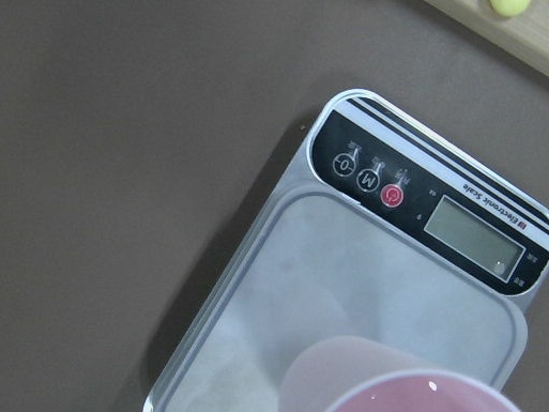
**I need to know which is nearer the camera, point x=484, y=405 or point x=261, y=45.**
Point x=484, y=405.

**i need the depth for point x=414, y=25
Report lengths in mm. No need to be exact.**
~274 mm.

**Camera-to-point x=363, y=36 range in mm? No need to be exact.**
~270 mm.

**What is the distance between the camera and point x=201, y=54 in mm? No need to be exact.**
~257 mm.

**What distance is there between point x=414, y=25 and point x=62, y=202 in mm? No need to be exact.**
~209 mm.

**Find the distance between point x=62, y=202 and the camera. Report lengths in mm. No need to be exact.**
~248 mm.

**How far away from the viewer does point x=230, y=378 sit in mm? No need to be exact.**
~228 mm.

